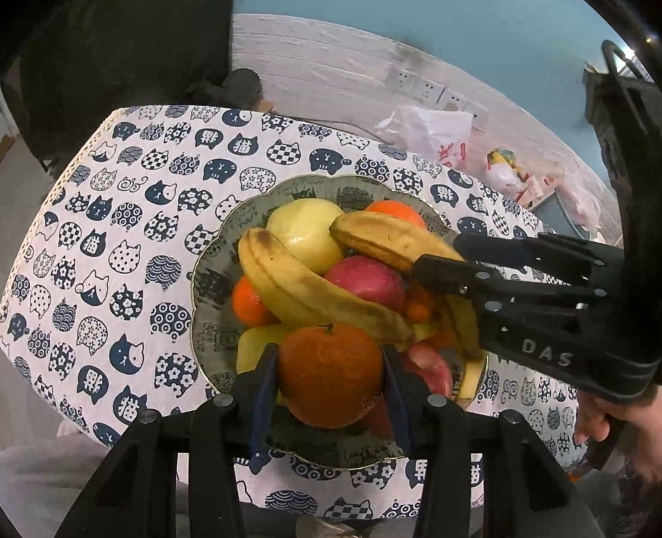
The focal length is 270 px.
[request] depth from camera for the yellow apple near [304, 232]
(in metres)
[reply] 0.196 metres
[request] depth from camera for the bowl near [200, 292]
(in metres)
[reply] 0.177 metres
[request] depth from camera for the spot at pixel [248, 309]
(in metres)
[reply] 0.178 metres
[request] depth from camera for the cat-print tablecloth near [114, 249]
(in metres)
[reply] 0.211 metres
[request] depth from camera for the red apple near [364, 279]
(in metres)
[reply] 0.180 metres
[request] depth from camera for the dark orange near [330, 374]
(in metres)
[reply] 0.091 metres
